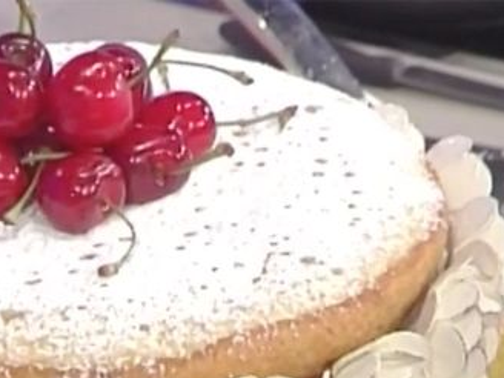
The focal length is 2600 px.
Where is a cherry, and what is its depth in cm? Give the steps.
Location: (159, 162)
Edge pixels: (119, 165), (232, 152)
Span in pixels = sqrt((232 - 119)**2 + (165 - 152)**2) = 114 px
Real span ~ 3.4 cm
Depth = focal length * real span / span in pixels = 2600 * 3.4 / 114 = 77.5 cm
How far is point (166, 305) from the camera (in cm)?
72.2
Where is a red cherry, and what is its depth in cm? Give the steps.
Location: (91, 100)
Edge pixels: (83, 148), (97, 53)
Span in pixels = sqrt((97 - 83)**2 + (148 - 53)**2) = 96 px
Real span ~ 2.8 cm
Depth = focal length * real span / span in pixels = 2600 * 2.8 / 96 = 75.8 cm
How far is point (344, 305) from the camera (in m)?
0.732
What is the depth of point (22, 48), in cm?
77.9
